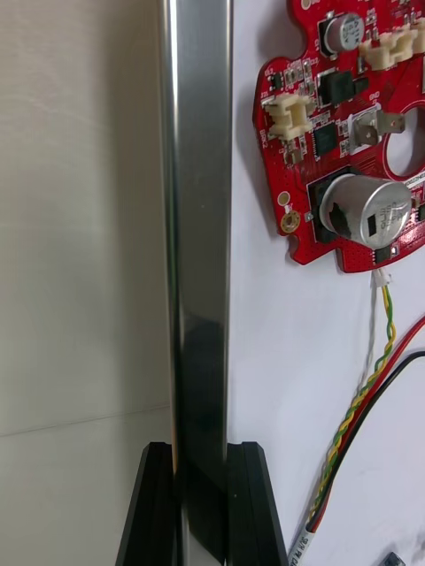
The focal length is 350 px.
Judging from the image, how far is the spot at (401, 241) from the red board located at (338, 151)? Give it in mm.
The distance is about 46 millimetres.
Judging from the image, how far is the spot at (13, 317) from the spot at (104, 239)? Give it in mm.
The distance is about 39 millimetres.
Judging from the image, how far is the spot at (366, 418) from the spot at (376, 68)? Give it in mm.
The distance is about 147 millimetres.
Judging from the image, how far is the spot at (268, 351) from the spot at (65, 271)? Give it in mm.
The distance is about 82 millimetres.
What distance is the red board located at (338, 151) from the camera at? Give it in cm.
Depth: 12.0 centimetres.
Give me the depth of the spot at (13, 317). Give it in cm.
11.1 centimetres from the camera.
